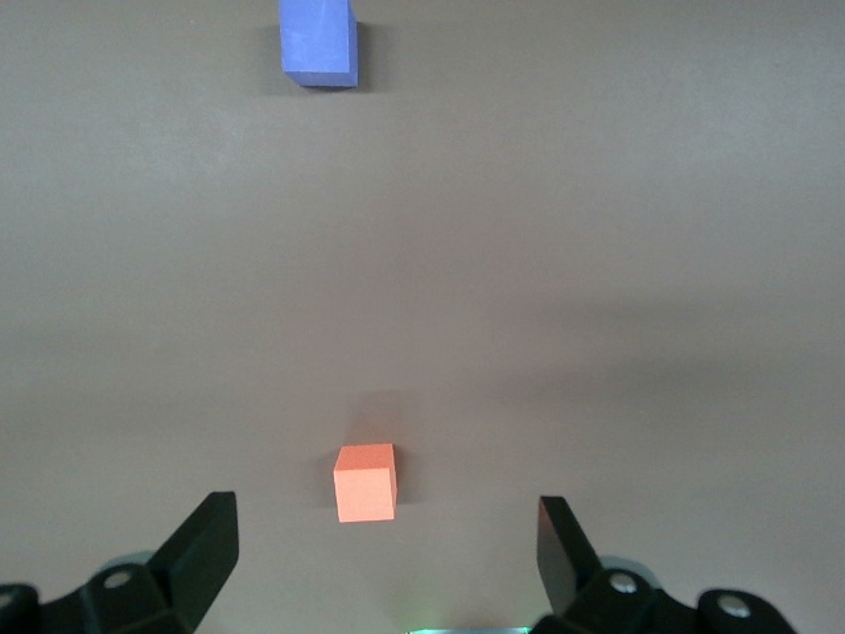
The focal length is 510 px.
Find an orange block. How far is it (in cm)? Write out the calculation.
Location: (365, 468)
Endpoints: (363, 446), (367, 521)
Apparent span = √((367 - 363)² + (521 - 446)²) = 75 px
Real span ≈ 8.1 cm
Depth = focal length × real span / apparent span = 510 × 8.1 / 75 = 55.1 cm
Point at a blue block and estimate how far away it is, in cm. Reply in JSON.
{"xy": [318, 27], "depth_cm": 43.5}
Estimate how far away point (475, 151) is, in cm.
52.3
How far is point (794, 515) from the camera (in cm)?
62.3
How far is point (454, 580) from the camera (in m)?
0.64
